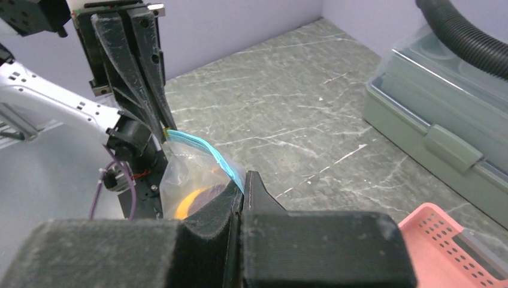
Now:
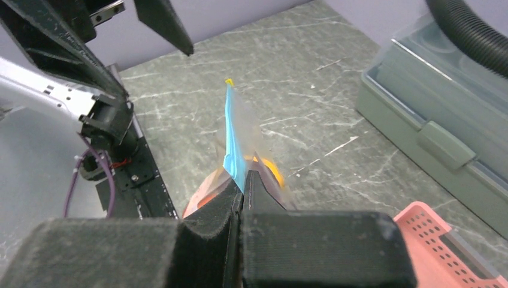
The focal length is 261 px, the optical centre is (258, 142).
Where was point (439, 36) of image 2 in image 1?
[438, 45]
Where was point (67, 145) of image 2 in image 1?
[93, 159]
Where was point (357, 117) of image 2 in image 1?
[365, 126]
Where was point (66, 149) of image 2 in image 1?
[91, 163]
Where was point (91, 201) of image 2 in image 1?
[114, 210]
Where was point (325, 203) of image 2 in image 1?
[336, 208]
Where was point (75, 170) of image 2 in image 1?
[100, 182]
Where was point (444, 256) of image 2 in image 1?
[459, 258]
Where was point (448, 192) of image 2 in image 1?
[461, 195]
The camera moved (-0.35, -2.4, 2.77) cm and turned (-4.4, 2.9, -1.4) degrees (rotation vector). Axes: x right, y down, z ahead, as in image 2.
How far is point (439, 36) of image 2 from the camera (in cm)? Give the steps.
Match in image 1: (438, 45)
Lens distortion: small
Without the rotation = (438, 45) rotated by (4.4, -2.9, 1.4) degrees = (427, 30)
Parallax in x = 427 − 439 = -12 px
Pixels from centre = 427 − 258 = 169 px
Depth = (focal length × move right − pixels from centre × move ahead) / parallax = (261 × (-0.35) − 169 × 2.77) / (-12) = (-91.35 − 468.13) / (-12) = -559.48 / (-12) = 46.6 cm
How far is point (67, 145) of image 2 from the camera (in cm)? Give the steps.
Match in image 1: (93, 159)
Lens distortion: small
Without the rotation = (93, 159) rotated by (4.4, -2.9, 1.4) degrees = (74, 135)
Parallax in y = 135 − 145 = -10 px
Pixels from centre = 135 − 142 = -7 px
Depth = (focal length × move down − pixels from centre × move ahead) / parallax = (261 × (-2.4) − (-7) × 2.77) / (-10) = (-626.4 − (-19.39)) / (-10) = -607.01 / (-10) = 60.7 cm
